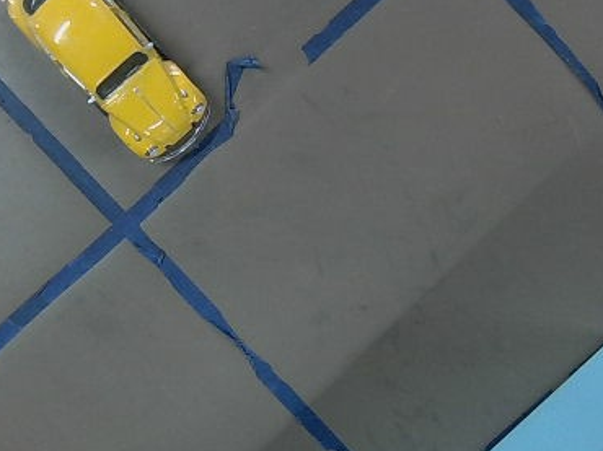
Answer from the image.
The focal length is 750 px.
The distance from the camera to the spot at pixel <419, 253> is 424 millimeters.
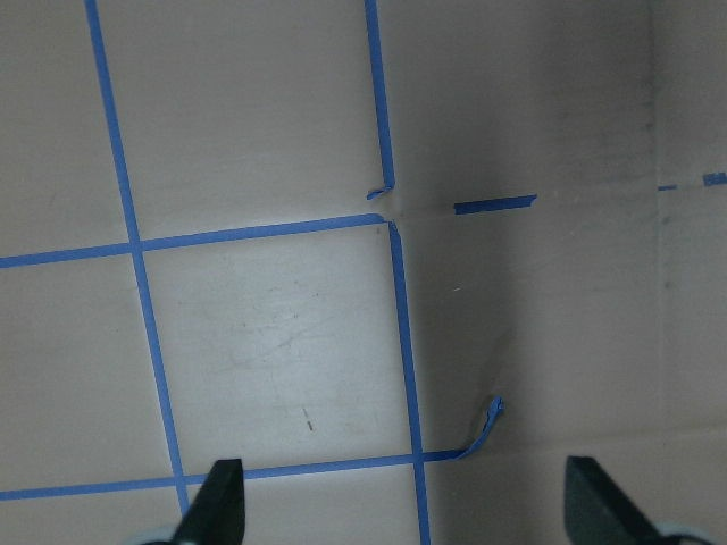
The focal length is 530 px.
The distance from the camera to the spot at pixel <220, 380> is 513 millimeters.
